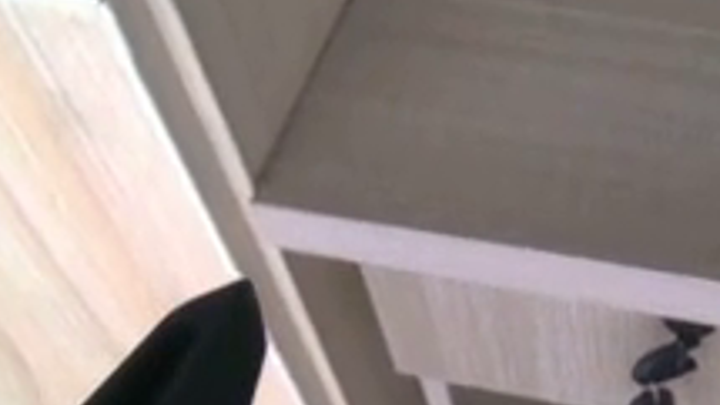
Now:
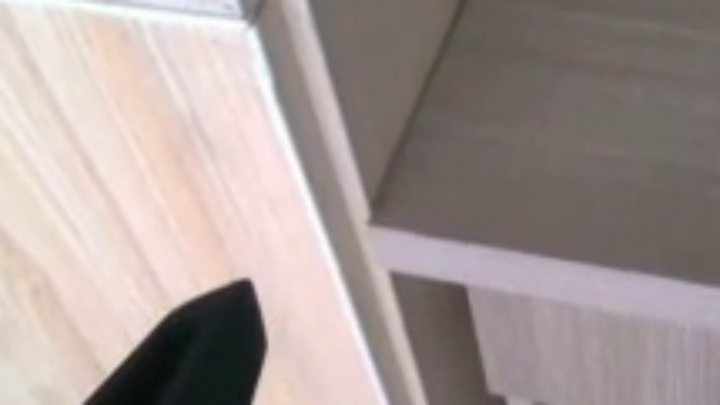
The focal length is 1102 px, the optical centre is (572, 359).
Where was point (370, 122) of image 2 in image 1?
[249, 100]
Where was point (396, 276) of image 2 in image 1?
[288, 254]
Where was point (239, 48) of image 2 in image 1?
[95, 24]
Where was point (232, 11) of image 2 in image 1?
out of view
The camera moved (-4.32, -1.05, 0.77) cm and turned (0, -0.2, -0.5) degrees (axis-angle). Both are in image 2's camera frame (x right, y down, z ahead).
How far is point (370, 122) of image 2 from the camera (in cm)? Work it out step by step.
In image 1: (249, 100)
Lens distortion: small
Corrected for the turn = (249, 100) rotated by (0, 0.2, 0.5) degrees = (255, 97)
Shift in x = 255 − 370 = -115 px
Pixels from centre = 255 − 572 = -317 px
Depth = (focal length × move right − pixels from centre × move ahead) ÷ shift = (1102 × (-4.32) − (-317) × 0.77) ÷ (-115) = (-4760.64 − (-244.09)) ÷ (-115) = -4516.55 ÷ (-115) = 39.3 cm
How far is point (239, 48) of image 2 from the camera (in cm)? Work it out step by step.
In image 1: (95, 24)
Lens distortion: small
Corrected for the turn = (95, 24) rotated by (0, 0.2, 0.5) degrees = (102, 20)
Shift in x = 102 − 239 = -137 px
Pixels from centre = 102 − 572 = -470 px
Depth = (focal length × move right − pixels from centre × move ahead) ÷ shift = (1102 × (-4.32) − (-470) × 0.77) ÷ (-137) = (-4760.64 − (-361.9)) ÷ (-137) = -4398.74 ÷ (-137) = 32.1 cm
